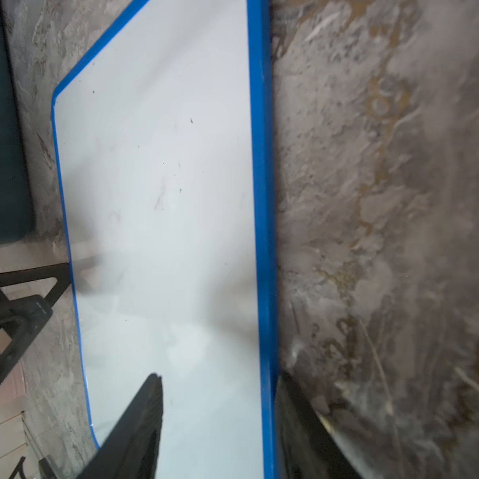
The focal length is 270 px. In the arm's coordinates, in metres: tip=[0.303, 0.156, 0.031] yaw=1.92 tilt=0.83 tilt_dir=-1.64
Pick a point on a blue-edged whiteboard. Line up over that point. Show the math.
Blue-edged whiteboard: at (161, 105)
Going straight down, the gripper lands at: (252, 366)
Gap right in the image ≈ -0.050 m
Gap up in the image ≈ 0.100 m
Image right, in the arm's axes = (cos(yaw), sin(yaw)) = (cos(1.92), sin(1.92)) = (-0.342, 0.940)
Image up, in the arm's axes = (-sin(yaw), cos(yaw)) = (-0.940, -0.342)
Move = gap right × image right + gap up × image up = -0.050 × (-0.342, 0.940) + 0.100 × (-0.940, -0.342) = (-0.077, -0.081) m
Goal = tip + move = (0.303, 0.156) + (-0.077, -0.081) = (0.226, 0.075) m
Length of the move = √((-0.077)² + (-0.081)²) = 0.112 m
Lined up to begin with (within 0.02 m)? 0.112 ≥ 0.02, so no
